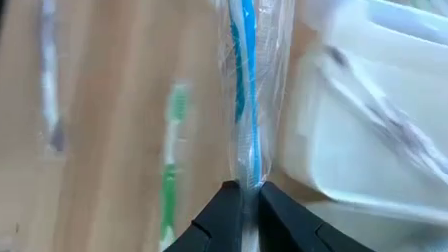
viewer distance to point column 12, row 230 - 0.241 metres
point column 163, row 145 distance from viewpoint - 0.266 metres
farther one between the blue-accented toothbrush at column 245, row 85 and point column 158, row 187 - point column 158, row 187
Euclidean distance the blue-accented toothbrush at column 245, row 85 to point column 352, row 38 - 0.196 metres
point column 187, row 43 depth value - 0.277 metres
